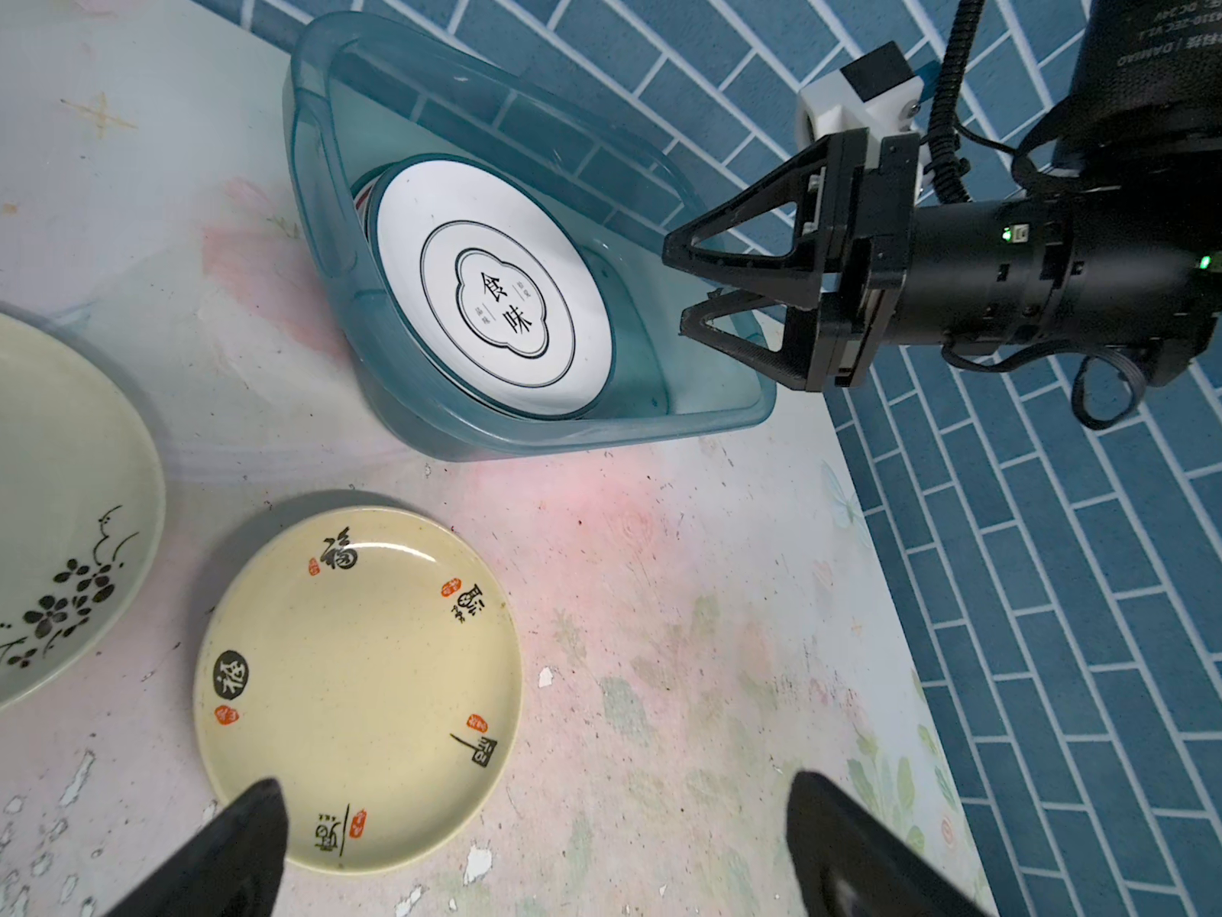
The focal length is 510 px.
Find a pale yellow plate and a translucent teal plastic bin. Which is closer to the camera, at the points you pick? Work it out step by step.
Pale yellow plate: at (358, 679), depth ≈ 24.7 cm
Translucent teal plastic bin: at (389, 97), depth ≈ 38.4 cm
Compare the depths: 24.7 < 38.4
Answer: pale yellow plate
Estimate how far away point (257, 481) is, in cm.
24.9
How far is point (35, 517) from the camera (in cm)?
19.7
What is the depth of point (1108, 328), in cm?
19.5
